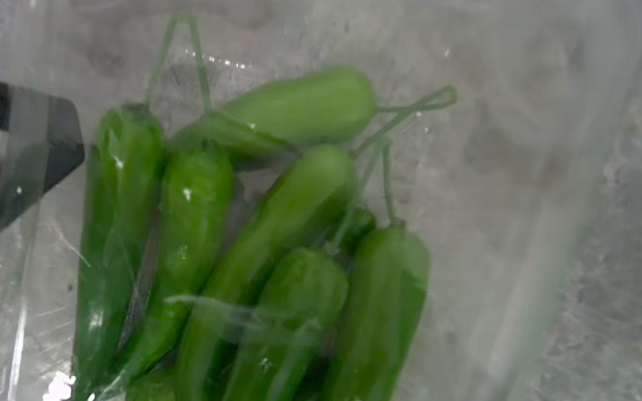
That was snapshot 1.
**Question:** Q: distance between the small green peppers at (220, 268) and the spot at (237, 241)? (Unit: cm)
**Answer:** 1.0 cm

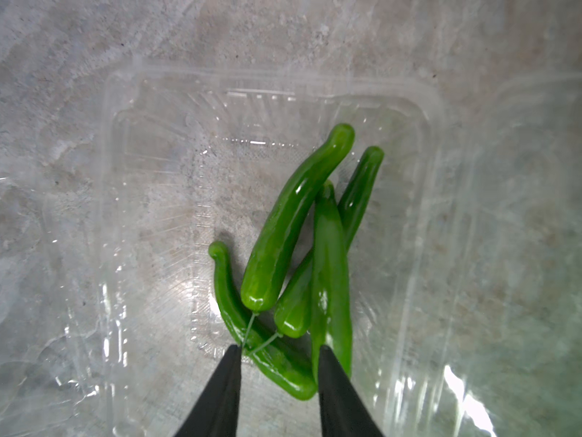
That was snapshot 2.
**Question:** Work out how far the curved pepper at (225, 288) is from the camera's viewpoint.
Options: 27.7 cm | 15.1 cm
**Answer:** 15.1 cm

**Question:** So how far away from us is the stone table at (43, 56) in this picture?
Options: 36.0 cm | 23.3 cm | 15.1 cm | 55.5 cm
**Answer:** 15.1 cm

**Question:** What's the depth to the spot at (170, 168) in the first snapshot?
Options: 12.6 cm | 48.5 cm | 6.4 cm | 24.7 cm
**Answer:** 12.6 cm

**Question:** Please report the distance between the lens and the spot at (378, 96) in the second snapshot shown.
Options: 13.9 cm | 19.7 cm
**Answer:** 13.9 cm

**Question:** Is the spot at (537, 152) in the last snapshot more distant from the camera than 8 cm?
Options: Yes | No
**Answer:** Yes

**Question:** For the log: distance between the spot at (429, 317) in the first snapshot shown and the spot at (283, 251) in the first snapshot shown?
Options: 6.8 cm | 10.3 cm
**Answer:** 6.8 cm

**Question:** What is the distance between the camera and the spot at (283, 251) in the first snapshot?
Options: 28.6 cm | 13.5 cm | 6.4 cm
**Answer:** 13.5 cm

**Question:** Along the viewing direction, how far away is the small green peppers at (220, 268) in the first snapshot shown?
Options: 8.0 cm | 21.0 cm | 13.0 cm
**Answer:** 13.0 cm

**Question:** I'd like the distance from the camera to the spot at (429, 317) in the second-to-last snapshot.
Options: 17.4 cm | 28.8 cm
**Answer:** 17.4 cm

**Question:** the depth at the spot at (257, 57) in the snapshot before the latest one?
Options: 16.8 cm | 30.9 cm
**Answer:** 16.8 cm

